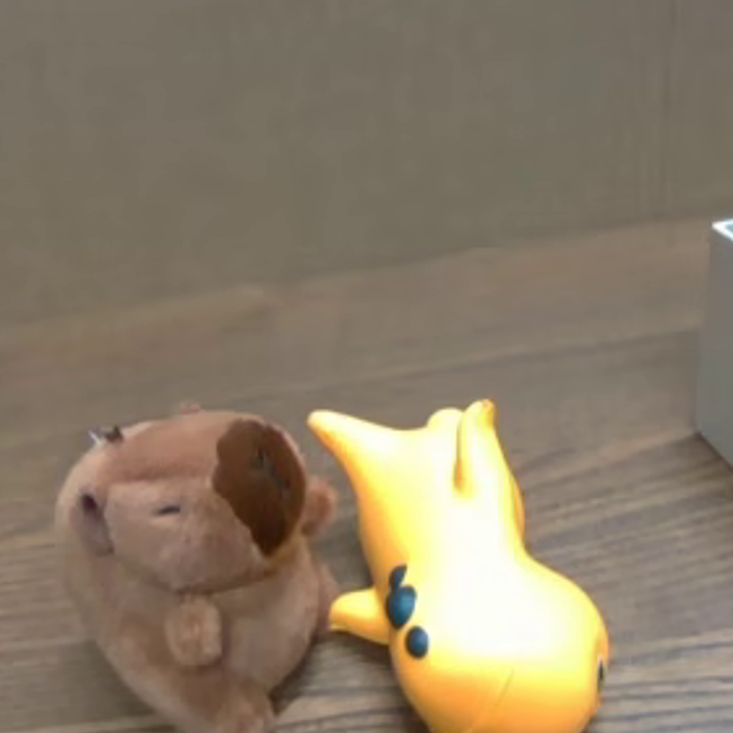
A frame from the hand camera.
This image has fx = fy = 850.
Input: Would panning the wrist camera slightly left bring the brown plush animal nearer the image centre?
Output: yes
Input: Suppose the brown plush animal gets packed so it sits right over the yellow toy. In the photo, does the brown plush animal move left or right?
Output: right
